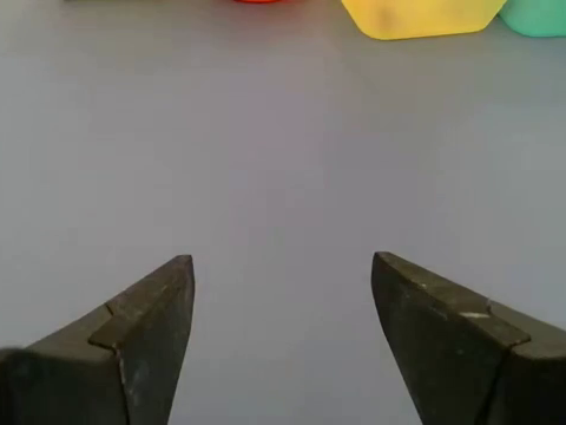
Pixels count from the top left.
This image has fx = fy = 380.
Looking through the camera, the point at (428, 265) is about 0.19 m away.
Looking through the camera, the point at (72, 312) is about 0.16 m away.
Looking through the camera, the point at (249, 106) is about 0.25 m away.
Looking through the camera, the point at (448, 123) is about 0.26 m away.
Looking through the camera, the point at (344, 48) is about 0.30 m away.
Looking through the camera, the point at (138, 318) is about 0.07 m away.
